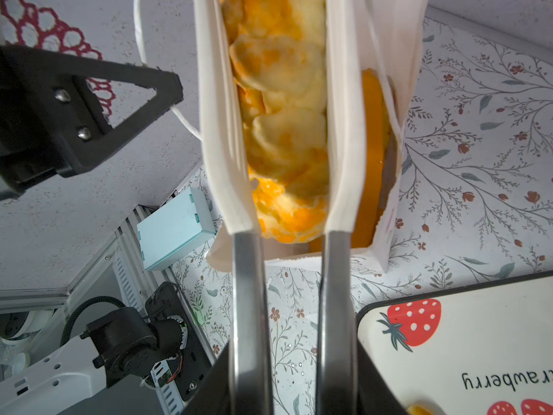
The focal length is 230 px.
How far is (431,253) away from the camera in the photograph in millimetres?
326

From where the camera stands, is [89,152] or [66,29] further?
[66,29]

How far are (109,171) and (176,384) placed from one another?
1.374ft

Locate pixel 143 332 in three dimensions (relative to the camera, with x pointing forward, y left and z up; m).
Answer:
(0.361, 0.194, -0.171)

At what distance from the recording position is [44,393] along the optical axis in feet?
0.952

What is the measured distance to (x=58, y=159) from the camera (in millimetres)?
152

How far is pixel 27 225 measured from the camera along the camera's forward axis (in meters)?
0.499

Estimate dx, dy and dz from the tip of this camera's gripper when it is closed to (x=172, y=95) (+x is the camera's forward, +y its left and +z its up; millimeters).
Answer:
(72, 78, 122)

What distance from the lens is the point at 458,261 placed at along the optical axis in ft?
1.018

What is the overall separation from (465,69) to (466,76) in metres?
0.014

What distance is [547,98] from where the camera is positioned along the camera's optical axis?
0.309 meters

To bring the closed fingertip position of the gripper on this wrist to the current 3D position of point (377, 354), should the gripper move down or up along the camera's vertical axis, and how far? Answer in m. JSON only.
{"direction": "down", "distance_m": 0.147}

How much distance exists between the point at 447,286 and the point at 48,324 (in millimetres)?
899

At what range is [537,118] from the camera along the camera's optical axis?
309 millimetres

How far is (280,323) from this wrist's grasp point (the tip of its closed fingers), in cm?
33.0

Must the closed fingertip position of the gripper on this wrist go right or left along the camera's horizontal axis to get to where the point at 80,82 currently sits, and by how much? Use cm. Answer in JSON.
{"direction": "left", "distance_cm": 13.2}

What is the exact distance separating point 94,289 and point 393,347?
67.0 centimetres

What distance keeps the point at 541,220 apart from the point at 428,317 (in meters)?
0.193

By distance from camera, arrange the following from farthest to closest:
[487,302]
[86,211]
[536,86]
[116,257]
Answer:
1. [116,257]
2. [86,211]
3. [536,86]
4. [487,302]

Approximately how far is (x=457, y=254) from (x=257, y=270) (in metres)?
0.365

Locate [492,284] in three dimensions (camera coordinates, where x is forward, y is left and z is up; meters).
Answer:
(0.276, -0.276, -0.092)

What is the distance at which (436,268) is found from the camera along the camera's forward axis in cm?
31.9

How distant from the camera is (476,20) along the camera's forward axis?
39.3cm

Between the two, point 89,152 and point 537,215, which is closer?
point 89,152

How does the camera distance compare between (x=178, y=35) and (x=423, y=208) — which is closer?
(x=423, y=208)

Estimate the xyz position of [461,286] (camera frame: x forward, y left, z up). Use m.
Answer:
(0.289, -0.246, -0.097)

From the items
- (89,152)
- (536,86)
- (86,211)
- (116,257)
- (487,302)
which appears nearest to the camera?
(89,152)
